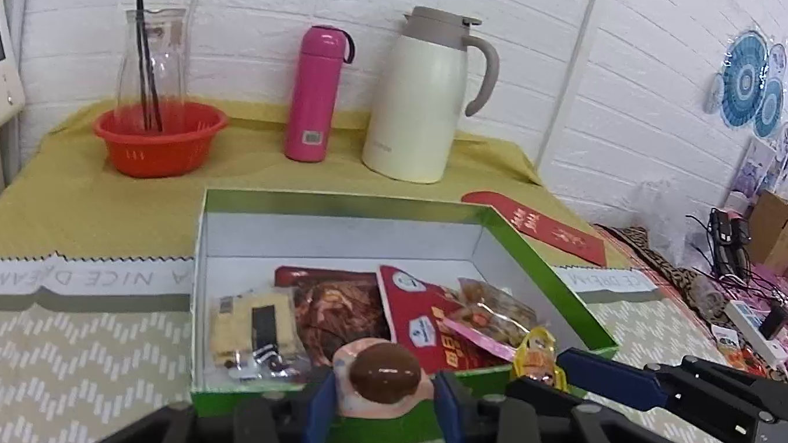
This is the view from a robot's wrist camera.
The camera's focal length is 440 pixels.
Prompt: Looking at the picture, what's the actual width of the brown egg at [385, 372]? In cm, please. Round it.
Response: ~2 cm

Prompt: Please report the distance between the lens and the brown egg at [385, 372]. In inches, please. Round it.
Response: ~6 in

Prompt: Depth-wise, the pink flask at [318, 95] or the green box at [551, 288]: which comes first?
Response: the green box

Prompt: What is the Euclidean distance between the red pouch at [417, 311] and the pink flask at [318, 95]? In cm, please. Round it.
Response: ~39 cm

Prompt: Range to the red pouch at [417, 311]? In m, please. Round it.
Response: ~0.32 m

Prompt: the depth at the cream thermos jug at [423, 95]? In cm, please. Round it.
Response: ~57 cm

